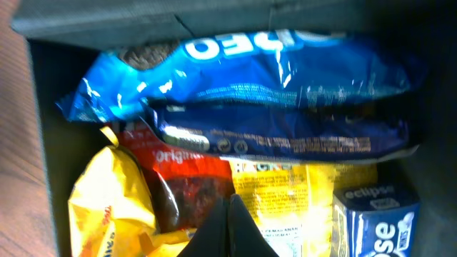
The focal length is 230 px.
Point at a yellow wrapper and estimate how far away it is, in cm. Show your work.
Pixel: (110, 205)
Opposite edges: (68, 202), (150, 200)
Apparent size = √((150 - 68)² + (202 - 200)²) = 82 px
Real size ≈ 4.7 cm
Depth = focal length × real size / apparent size = 230 × 4.7 / 82 = 13.2 cm
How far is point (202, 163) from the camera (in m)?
0.147
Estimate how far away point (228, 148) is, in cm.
12.3
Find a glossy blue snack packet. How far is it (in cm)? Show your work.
Pixel: (284, 68)
Opposite edges: (80, 83), (416, 60)
Apparent size = √((416 - 80)² + (83 - 60)²) = 337 px
Real size ≈ 18.3 cm
Depth = focal length × real size / apparent size = 230 × 18.3 / 337 = 12.5 cm
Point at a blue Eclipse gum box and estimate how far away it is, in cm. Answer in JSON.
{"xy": [367, 218], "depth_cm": 13.2}
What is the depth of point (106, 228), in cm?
13.3
